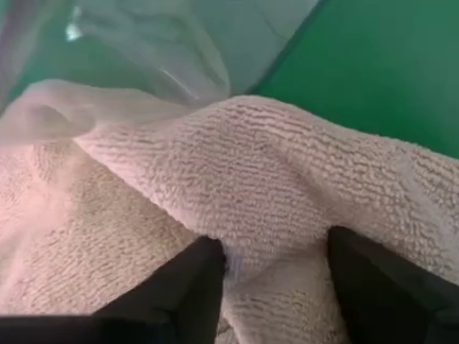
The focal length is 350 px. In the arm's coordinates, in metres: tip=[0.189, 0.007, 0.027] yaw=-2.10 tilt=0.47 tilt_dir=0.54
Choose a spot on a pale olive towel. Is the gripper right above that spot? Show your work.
Pale olive towel: at (329, 182)
Spot straight below the gripper: (277, 250)
Gap right in the picture ≈ 0.016 m
Gap up in the picture ≈ 0.023 m
Picture right, in the arm's axes = (cos(yaw), sin(yaw)) = (cos(-2.10), sin(-2.10)) = (-0.505, -0.863)
Picture up, in the arm's axes = (-sin(yaw), cos(yaw)) = (0.863, -0.505)
Move = gap right × picture right + gap up × picture up = 0.016 × (-0.505, -0.863) + 0.023 × (0.863, -0.505) = (0.012, -0.025) m
Goal = tip + move = (0.189, 0.007) + (0.012, -0.025) = (0.201, -0.018) m
Distance to move = √(0.012² + (-0.025)²) = 0.028 m
Lined up (within 0.02 m)? 0.028 ≥ 0.02, so no
